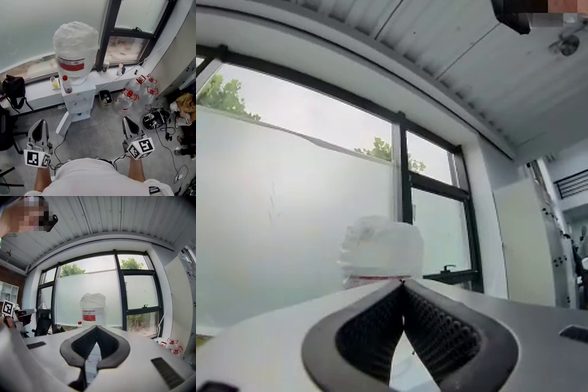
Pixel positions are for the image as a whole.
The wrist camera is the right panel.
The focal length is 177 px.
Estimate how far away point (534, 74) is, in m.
1.44
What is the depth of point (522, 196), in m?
1.41
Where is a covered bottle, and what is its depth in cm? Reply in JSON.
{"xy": [378, 252], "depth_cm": 45.8}
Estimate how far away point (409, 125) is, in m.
1.75
